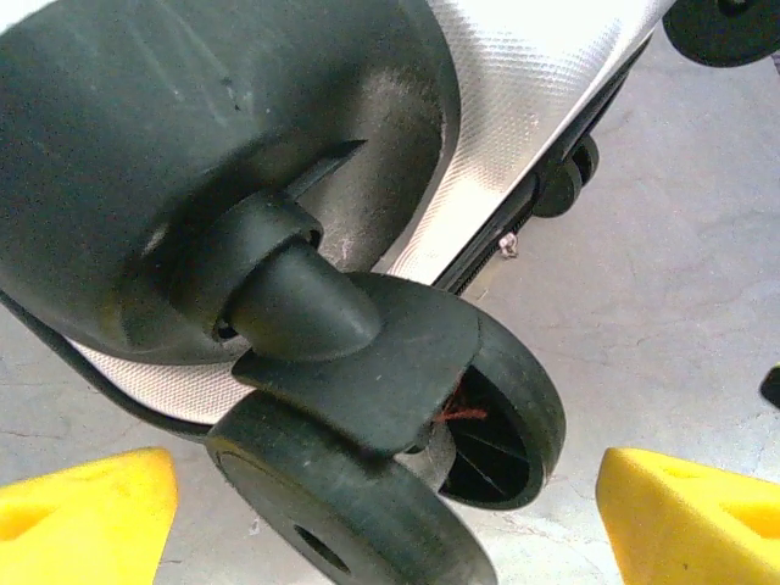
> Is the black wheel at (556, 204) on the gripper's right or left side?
Right.
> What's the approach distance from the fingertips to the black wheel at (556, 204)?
27.5 centimeters.
